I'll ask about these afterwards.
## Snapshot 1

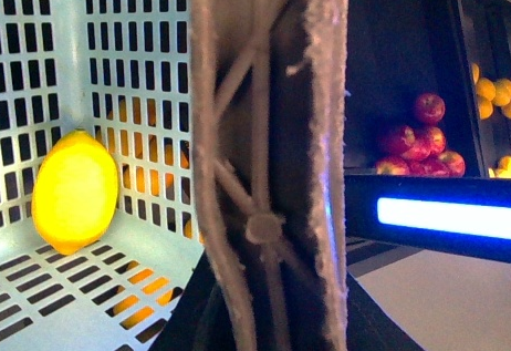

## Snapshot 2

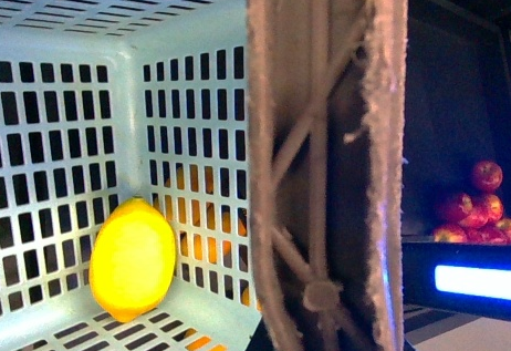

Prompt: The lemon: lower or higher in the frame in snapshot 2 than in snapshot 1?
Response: Lower.

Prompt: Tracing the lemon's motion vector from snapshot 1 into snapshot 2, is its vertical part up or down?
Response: Down.

